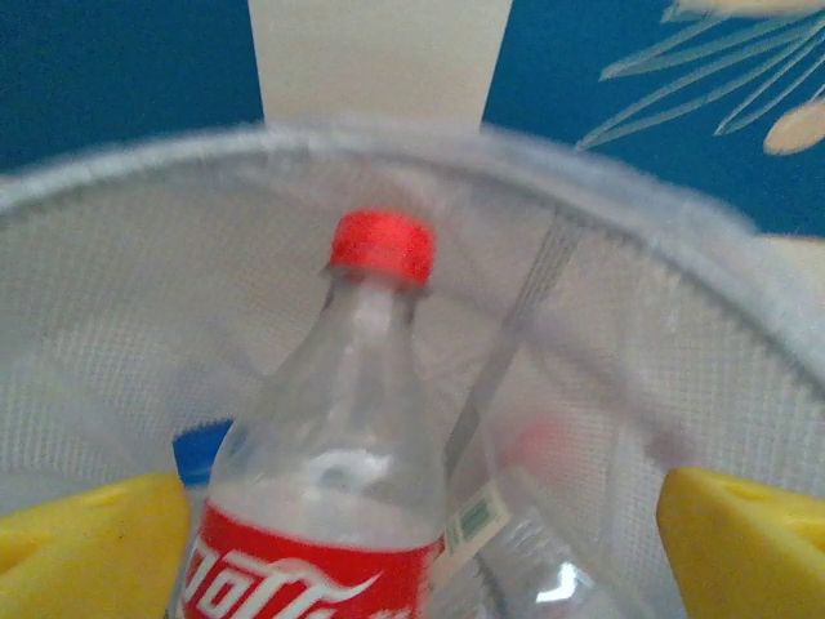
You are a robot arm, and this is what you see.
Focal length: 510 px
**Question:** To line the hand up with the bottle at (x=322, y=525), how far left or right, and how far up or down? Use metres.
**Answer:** 0.020 metres to the left and 0.010 metres down.

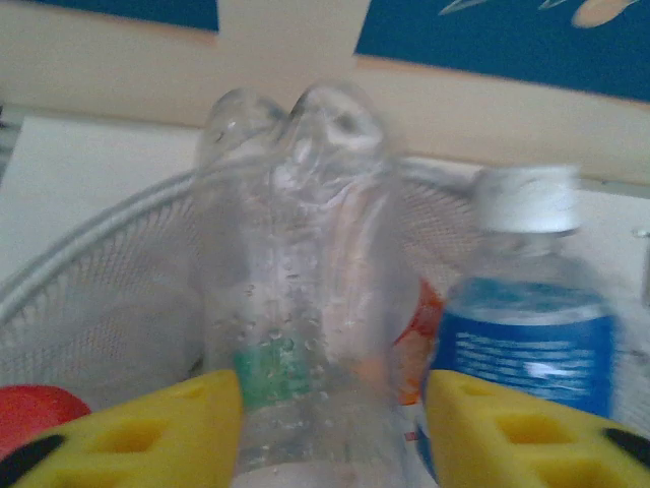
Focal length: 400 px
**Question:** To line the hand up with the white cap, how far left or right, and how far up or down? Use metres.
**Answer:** 0.064 metres to the right and 0.029 metres up.

